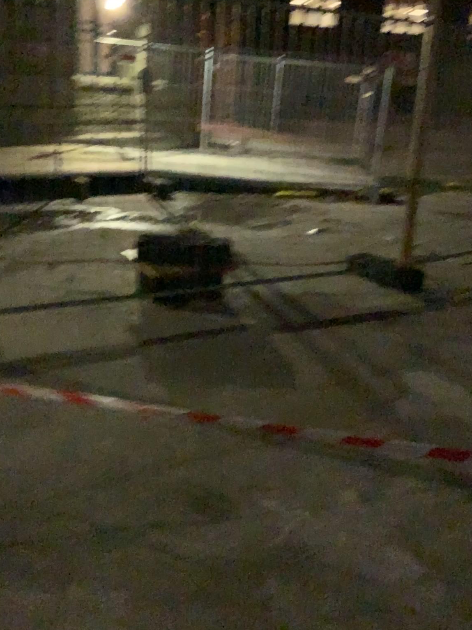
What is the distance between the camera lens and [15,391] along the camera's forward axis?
9.92ft

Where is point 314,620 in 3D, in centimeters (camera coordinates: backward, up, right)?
(-184, -83, 21)

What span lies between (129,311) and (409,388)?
1.78 metres

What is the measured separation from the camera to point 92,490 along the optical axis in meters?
2.35

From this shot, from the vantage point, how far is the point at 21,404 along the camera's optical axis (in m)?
2.92

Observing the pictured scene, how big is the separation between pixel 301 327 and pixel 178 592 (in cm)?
228

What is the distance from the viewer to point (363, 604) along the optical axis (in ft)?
6.25

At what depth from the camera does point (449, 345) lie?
3856 millimetres

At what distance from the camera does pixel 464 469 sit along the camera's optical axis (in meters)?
2.56

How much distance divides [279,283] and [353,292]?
0.53 m

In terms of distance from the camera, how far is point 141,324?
3.93 metres

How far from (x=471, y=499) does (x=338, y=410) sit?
75 centimetres

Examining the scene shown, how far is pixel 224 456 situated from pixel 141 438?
36 centimetres

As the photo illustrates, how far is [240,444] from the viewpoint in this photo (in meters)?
2.70

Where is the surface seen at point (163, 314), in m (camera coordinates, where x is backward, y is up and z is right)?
(-4.09, 0.00, -0.45)

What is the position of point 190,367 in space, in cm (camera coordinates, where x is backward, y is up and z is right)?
(-340, -27, -23)

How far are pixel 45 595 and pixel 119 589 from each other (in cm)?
20

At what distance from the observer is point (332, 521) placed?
2.25 m
